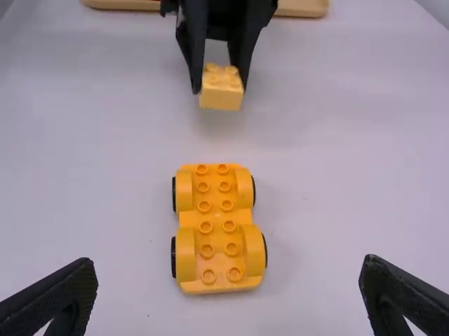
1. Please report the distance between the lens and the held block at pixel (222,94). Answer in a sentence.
That's 0.210m.
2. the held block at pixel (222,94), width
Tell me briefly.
Around 0.032m across.
